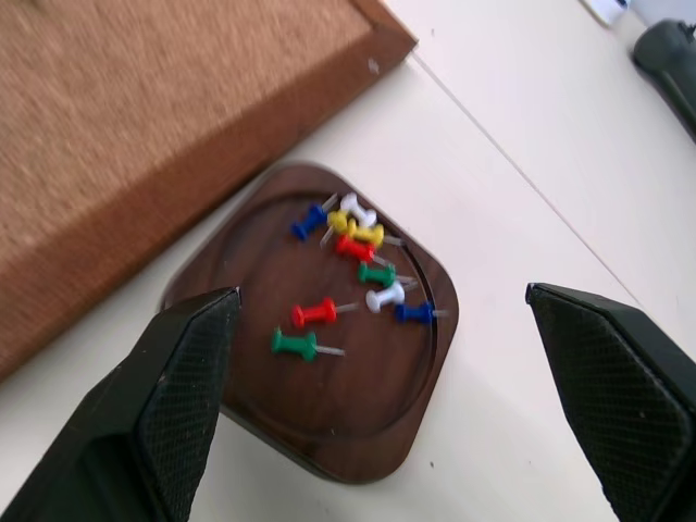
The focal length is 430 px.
Q1. Please give distance of the dark red-brown tray @ <359, 436> from the spot at <293, 179>. Answer in centimetres.
A1. 10.1 cm

Q2. Please give distance of the spot at <236, 246> from the spot at <183, 394>. Answer in centimetres.
A2. 8.7 cm

Q3. Please give distance of the spot at <683, 32> from the spot at <438, 360>. Answer in centimetres.
A3. 48.3 cm

Q4. Please give distance of the spot at <271, 69> from the spot at <619, 459>. Answer in centimetres.
A4. 16.8 cm

Q5. Let me know the depth of the dark red-brown tray @ <359, 436>. Answer in centimetres.
A5. 15.3 cm

